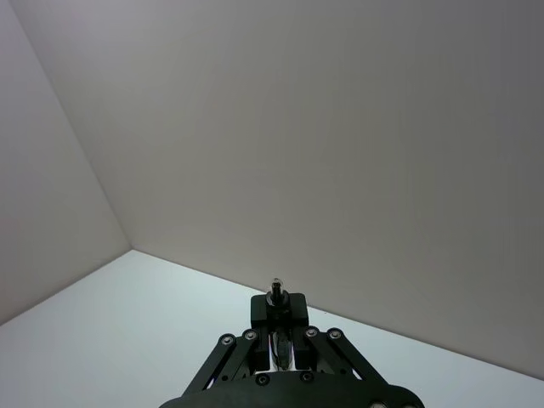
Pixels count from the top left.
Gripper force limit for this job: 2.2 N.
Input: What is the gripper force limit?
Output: The gripper force limit is 2.2 N.
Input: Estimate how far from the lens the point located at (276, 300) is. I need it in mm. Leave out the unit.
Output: 159
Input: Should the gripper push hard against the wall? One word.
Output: No
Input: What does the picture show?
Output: A black mechanical gripper points toward an empty white surface bordered by plain grayish walls.
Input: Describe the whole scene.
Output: A black gripper with visible screws reaches in from the bottom of the view. Beyond it is a bare white surface that meets two plain, grayish walls at a corner. No loose objects are visible on the surface.
